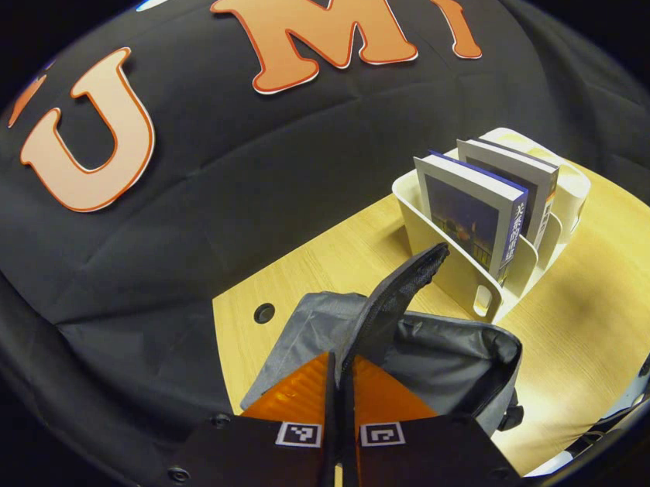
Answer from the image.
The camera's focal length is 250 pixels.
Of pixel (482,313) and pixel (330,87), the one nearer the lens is pixel (482,313).
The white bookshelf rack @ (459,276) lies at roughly 32.0 centimetres from the camera.
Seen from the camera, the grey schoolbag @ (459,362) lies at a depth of 28.4 centimetres.
